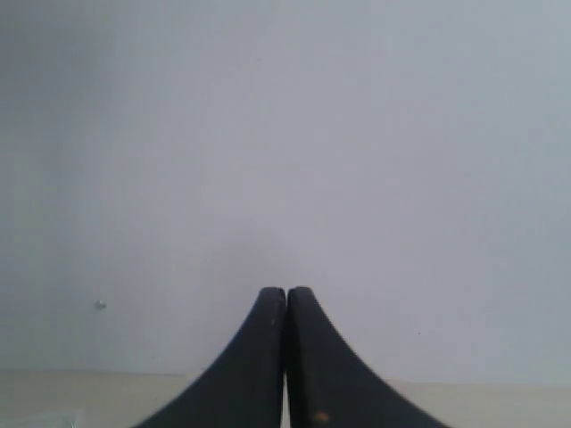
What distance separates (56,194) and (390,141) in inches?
23.10

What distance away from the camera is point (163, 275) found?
0.764m

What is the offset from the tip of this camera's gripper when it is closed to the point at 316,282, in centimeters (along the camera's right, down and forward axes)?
(5.1, 10.6, 59.5)

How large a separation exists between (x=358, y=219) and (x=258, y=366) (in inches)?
24.80

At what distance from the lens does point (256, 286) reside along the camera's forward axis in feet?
2.410

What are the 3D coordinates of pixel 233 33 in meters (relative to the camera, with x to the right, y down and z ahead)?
(-0.081, -0.262, 0.710)

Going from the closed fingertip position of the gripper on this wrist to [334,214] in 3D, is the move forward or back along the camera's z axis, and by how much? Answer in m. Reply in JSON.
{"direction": "forward", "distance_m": 0.582}

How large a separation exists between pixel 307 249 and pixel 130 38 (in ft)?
1.505

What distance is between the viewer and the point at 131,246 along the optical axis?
77.2cm

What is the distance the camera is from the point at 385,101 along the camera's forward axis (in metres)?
0.675

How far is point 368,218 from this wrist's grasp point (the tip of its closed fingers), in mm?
588

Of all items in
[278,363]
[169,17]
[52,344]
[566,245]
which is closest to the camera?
[278,363]

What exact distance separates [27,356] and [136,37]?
0.615m

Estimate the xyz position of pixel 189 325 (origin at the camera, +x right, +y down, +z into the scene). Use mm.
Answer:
(-163, 222, 761)

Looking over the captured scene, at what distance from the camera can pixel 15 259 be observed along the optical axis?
817 mm

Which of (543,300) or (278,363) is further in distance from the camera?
(543,300)

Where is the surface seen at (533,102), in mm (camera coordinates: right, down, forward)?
(359, -136, 639)

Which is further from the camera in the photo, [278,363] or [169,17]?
[169,17]

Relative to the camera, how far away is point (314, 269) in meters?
0.714

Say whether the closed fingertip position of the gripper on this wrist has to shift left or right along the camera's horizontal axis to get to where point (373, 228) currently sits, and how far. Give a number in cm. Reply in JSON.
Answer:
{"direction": "right", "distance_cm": 14.0}

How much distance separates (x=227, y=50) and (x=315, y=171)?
0.797ft

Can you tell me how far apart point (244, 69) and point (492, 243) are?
0.469 meters

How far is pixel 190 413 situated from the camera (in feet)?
0.208

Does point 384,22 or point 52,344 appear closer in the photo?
point 384,22

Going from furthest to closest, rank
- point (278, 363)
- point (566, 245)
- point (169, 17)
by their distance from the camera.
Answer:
point (169, 17) > point (566, 245) > point (278, 363)

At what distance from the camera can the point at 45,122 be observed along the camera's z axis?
78.4 cm

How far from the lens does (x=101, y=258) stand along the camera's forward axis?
78.4 centimetres
